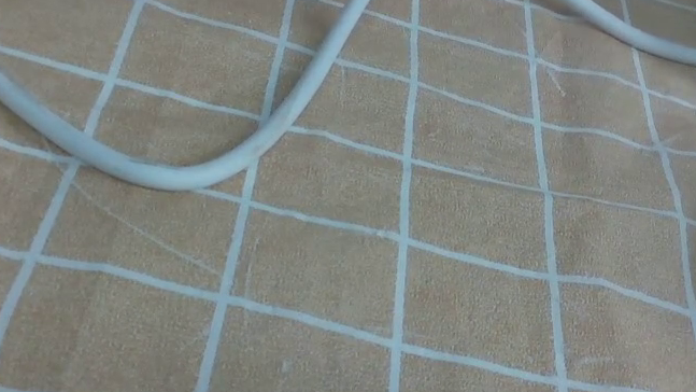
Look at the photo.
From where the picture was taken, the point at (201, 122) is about 12 in away.
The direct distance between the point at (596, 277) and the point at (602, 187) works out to 2 in.
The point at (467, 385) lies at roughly 10 in from the camera.
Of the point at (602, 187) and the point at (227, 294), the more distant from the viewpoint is the point at (602, 187).
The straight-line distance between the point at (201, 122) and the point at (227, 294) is 3 in.
